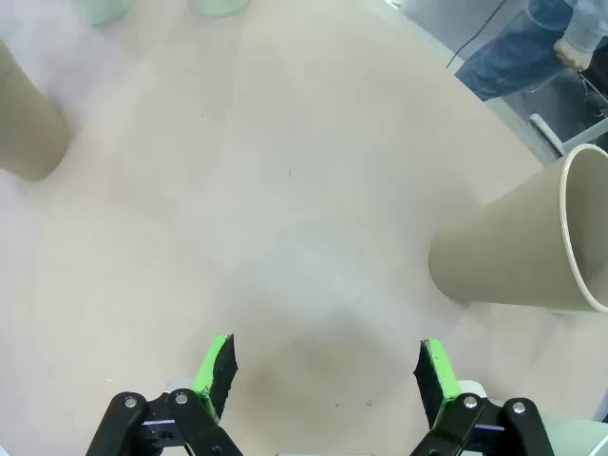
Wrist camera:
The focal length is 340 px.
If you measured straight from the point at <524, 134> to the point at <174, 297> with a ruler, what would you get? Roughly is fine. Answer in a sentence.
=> A string stretched from the point at <524, 134> to the point at <174, 297> would measure 175 cm.
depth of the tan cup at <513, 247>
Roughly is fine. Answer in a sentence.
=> The tan cup at <513, 247> appears at a camera distance of 16 cm.
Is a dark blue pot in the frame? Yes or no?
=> No.
